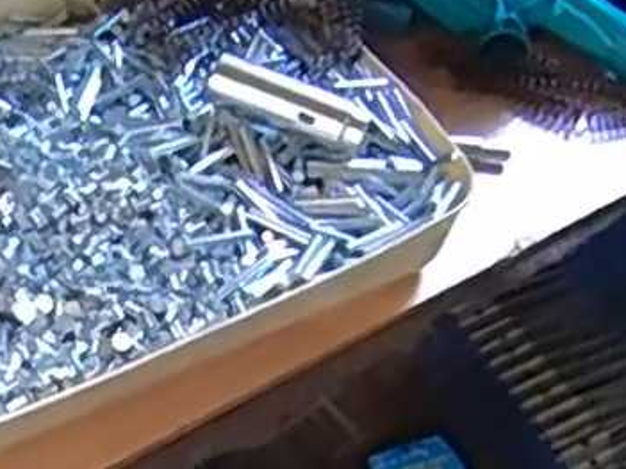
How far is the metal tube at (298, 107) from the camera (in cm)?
44.3
